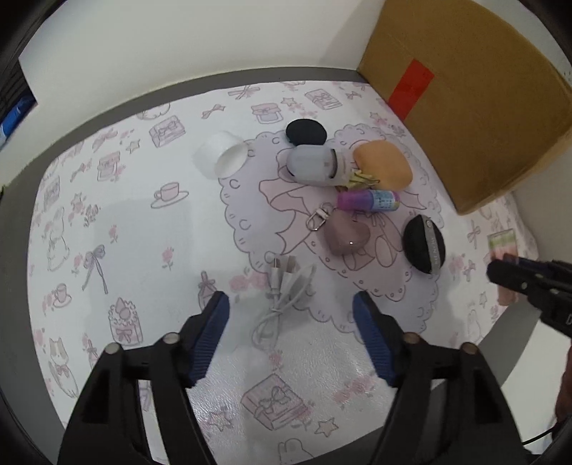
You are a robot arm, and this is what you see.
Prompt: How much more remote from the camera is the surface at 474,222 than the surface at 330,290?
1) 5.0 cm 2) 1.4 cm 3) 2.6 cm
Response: 1) 5.0 cm

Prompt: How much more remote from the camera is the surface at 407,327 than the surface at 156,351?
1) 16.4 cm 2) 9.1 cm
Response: 2) 9.1 cm

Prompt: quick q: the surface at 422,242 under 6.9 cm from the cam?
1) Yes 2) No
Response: 2) No

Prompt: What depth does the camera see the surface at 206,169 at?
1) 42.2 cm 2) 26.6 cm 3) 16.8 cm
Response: 3) 16.8 cm

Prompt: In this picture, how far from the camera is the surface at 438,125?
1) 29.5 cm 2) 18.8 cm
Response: 2) 18.8 cm

